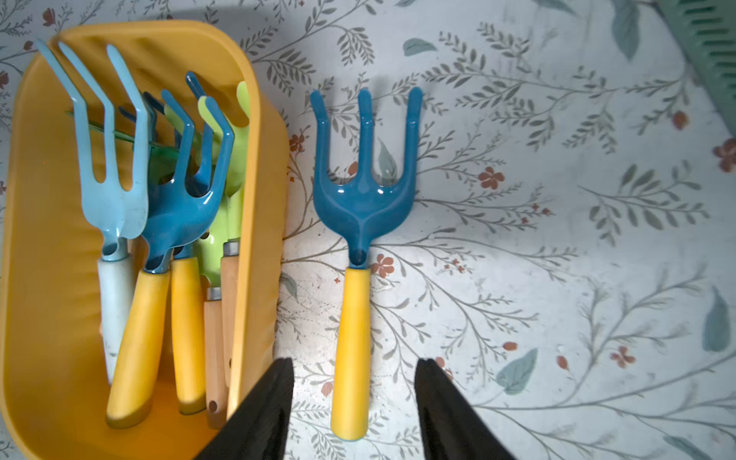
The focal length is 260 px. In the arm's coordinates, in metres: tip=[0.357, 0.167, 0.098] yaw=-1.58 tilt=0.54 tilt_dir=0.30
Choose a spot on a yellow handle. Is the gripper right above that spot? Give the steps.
Yellow handle: pixel (354, 339)
Where the gripper would land: (382, 308)
Offset right in the picture: about -0.018 m
Offset up in the picture: about -0.016 m
Picture right, in the arm's axes = (cos(yaw), sin(yaw)) = (cos(-1.58), sin(-1.58)) = (-0.009, -1.000)
Picture up, in the arm's axes = (-sin(yaw), cos(yaw)) = (1.000, -0.009)
Move = offset right * picture right + offset up * picture up = -0.018 * (-0.009, -1.000) + (-0.016) * (1.000, -0.009) = (-0.016, 0.018) m
Goal = tip + move = (0.357, 0.167) + (-0.016, 0.018) = (0.341, 0.185) m
Length of the move = sqrt((-0.016)^2 + 0.018^2) = 0.024 m
Lined up (within 0.02 m)? 0.024 >= 0.02, so no
